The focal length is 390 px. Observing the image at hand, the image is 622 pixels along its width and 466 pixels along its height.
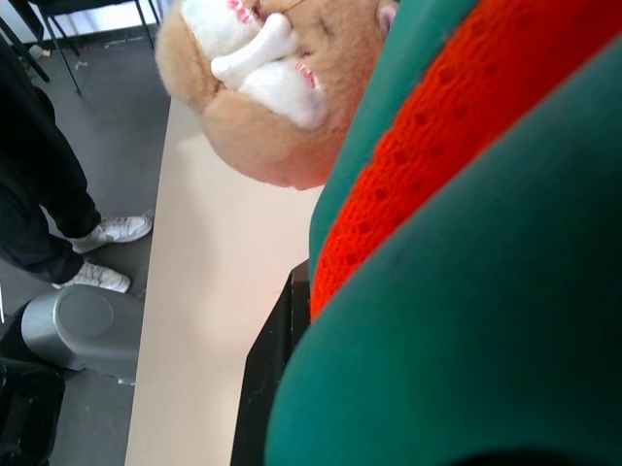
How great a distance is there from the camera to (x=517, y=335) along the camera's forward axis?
55 millimetres

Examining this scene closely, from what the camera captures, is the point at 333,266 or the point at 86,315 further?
the point at 86,315

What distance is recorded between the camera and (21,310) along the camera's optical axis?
1.234ft

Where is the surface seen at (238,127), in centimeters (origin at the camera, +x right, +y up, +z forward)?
(-1.7, 2.7, 10.0)

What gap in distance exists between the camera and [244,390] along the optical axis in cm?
7.2

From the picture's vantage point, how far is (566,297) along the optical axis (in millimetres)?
53

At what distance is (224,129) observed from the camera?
0.10 m

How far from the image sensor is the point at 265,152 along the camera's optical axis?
0.10 m

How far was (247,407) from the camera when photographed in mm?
69

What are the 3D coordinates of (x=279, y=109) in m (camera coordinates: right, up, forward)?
(-0.006, 0.031, 0.096)

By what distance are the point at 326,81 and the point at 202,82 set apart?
0.03 metres

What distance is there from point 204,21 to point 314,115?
37 millimetres

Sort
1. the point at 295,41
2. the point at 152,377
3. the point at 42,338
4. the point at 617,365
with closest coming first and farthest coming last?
the point at 617,365 → the point at 295,41 → the point at 152,377 → the point at 42,338

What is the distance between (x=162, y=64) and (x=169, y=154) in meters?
0.32

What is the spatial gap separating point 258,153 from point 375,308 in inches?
2.36

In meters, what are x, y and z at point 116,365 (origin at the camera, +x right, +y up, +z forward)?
(-0.212, -0.150, 0.428)

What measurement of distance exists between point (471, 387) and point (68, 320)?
419 millimetres

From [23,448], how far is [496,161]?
0.39 metres

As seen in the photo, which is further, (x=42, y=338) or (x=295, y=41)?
(x=42, y=338)

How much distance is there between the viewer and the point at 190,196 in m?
0.36

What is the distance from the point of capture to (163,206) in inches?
14.13

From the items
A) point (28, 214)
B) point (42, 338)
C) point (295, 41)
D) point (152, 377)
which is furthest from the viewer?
point (28, 214)
